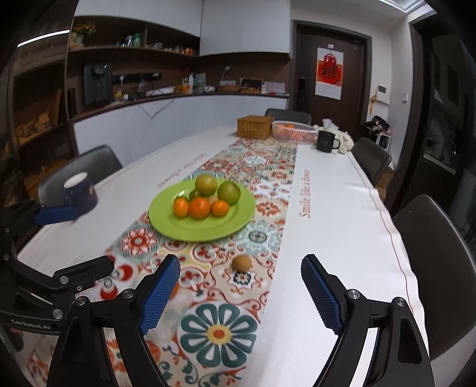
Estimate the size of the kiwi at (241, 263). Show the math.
True size ≈ 2.9 cm
Edge pixels: (231, 263), (251, 263)
Size in pixels = 251 - 231 = 20 px
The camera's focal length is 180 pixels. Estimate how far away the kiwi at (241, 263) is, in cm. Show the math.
Depth = focal length * true size / size in pixels = 180 * 2.9 / 20 = 26.1 cm
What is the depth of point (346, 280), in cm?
23.9
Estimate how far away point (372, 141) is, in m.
0.671
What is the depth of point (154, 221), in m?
0.316
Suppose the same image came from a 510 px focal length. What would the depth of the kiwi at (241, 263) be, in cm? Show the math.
Depth = focal length * true size / size in pixels = 510 * 2.9 / 20 = 74.0 cm
